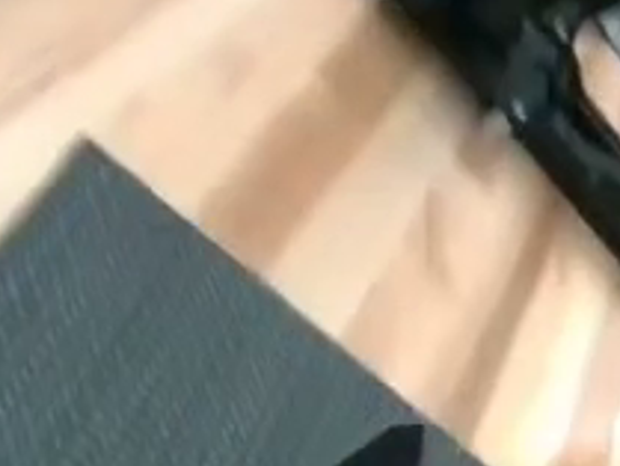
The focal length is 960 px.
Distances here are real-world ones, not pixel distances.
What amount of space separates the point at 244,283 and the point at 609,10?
0.891ft

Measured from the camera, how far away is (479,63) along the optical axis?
22.48 inches

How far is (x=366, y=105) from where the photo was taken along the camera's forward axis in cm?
51.8

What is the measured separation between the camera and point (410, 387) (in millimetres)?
448

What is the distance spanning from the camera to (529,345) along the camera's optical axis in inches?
20.36

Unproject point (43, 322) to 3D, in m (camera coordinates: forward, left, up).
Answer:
(0.356, 0.090, -0.032)

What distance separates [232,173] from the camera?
440 mm

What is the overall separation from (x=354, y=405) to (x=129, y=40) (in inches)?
7.23

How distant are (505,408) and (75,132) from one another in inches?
9.59

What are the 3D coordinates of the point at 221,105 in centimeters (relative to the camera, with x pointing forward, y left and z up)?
(45.3, 3.7, 5.6)

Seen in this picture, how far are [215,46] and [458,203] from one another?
0.512 feet

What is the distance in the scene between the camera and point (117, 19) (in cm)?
43.8

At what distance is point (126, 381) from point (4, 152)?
0.094 m

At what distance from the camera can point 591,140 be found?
613mm

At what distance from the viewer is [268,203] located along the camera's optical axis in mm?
445

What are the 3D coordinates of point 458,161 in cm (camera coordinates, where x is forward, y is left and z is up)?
(54.7, -8.6, 4.0)

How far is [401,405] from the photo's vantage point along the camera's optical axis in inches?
17.34

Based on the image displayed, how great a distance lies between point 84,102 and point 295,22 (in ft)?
0.464
